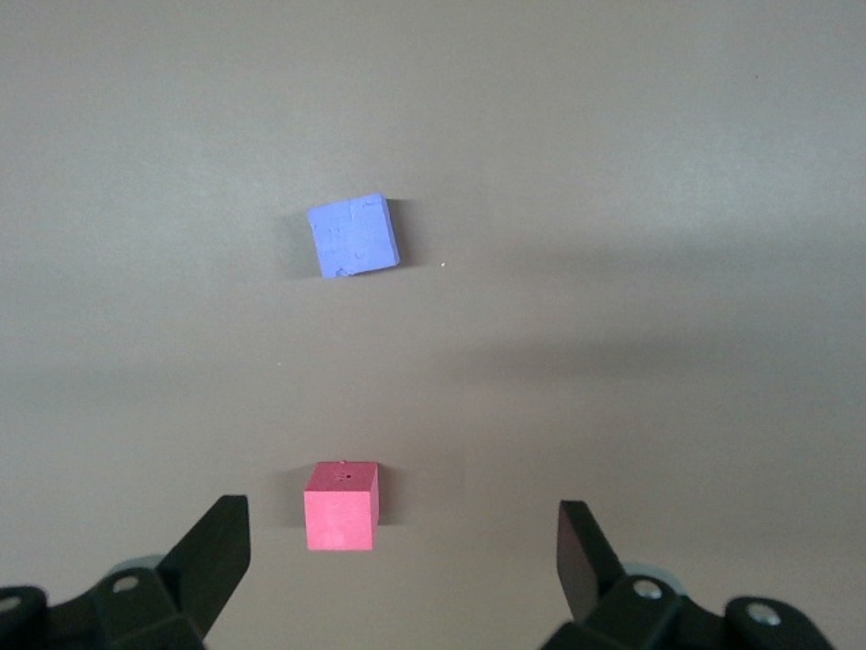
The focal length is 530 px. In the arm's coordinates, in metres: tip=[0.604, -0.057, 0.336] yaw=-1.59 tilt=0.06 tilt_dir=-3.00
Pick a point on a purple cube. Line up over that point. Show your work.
Purple cube: pixel (353, 233)
Where the gripper would land: (423, 343)
Offset right in the image ≈ -0.053 m
Offset up in the image ≈ 0.102 m
Image right, in the arm's axes = (cos(yaw), sin(yaw)) = (cos(-1.59), sin(-1.59)) = (-0.019, -1.000)
Image up, in the arm's axes = (-sin(yaw), cos(yaw)) = (1.000, -0.019)
Move = offset right · image right + offset up · image up = -0.053 · (-0.019, -1.000) + 0.102 · (1.000, -0.019) = (0.103, 0.051) m
Target = tip + move = (0.604, -0.057) + (0.103, 0.051) = (0.707, -0.006) m
Length of the move = √(0.103² + 0.051²) = 0.115 m
Lined up already (within 0.02 m)? 0.115 ≥ 0.02, so no
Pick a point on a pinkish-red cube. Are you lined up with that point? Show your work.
Pinkish-red cube: pixel (341, 494)
Where the gripper would land: (423, 343)
Offset right in the image ≈ -0.075 m
Offset up in the image ≈ -0.127 m
Image right, in the arm's axes = (cos(yaw), sin(yaw)) = (cos(-1.59), sin(-1.59)) = (-0.019, -1.000)
Image up, in the arm's axes = (-sin(yaw), cos(yaw)) = (1.000, -0.019)
Move = offset right · image right + offset up · image up = -0.075 · (-0.019, -1.000) + (-0.127) · (1.000, -0.019) = (-0.126, 0.077) m
Target = tip + move = (0.604, -0.057) + (-0.126, 0.077) = (0.478, 0.020) m
Length of the move = √((-0.126)² + 0.077²) = 0.148 m
Lined up (within 0.02 m)? 0.148 ≥ 0.02, so no
